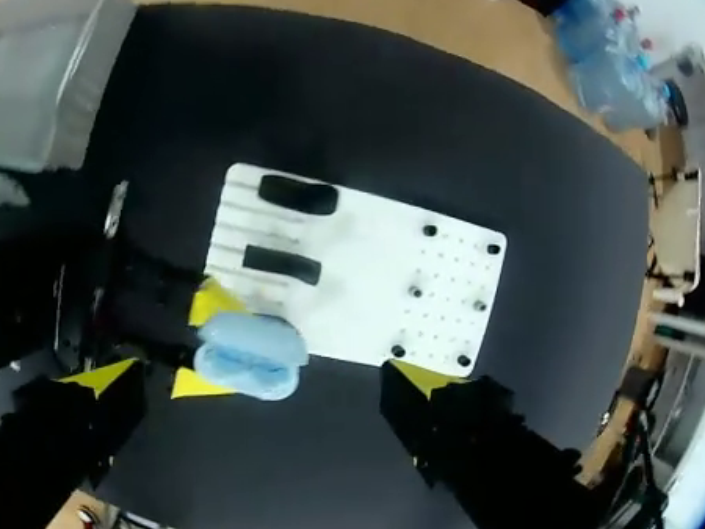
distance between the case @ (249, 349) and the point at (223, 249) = 18 cm.
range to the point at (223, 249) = 28 cm.
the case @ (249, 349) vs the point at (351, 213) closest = The case @ (249, 349).
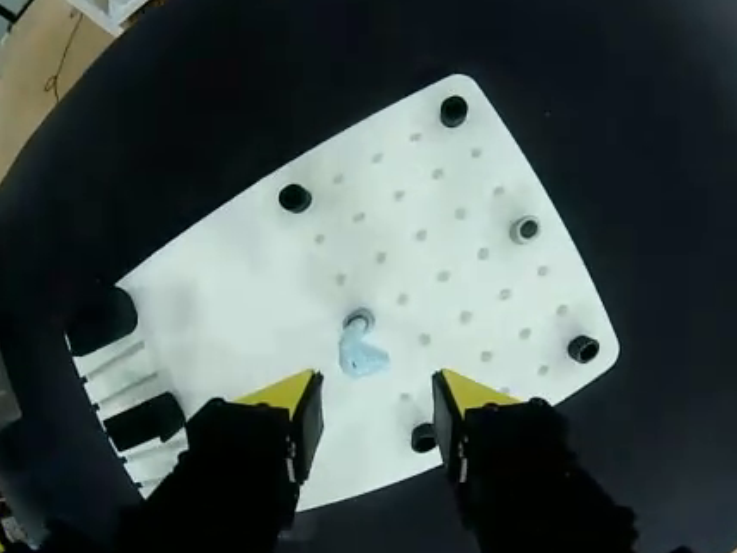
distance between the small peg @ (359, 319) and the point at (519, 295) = 7 cm.
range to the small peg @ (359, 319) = 15 cm.
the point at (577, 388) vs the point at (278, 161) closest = The point at (577, 388).
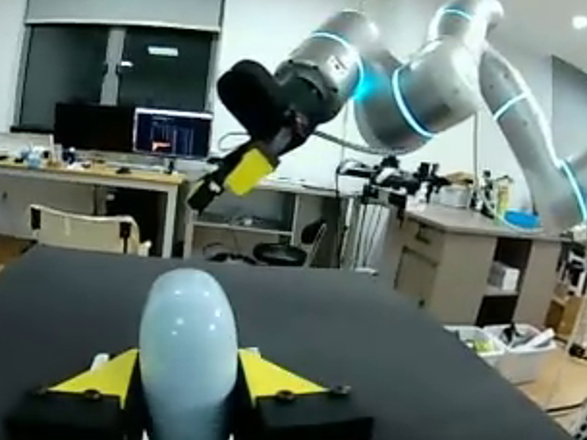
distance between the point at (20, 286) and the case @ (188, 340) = 52 cm.
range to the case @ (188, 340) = 9 cm.
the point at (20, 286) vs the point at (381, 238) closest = The point at (20, 286).
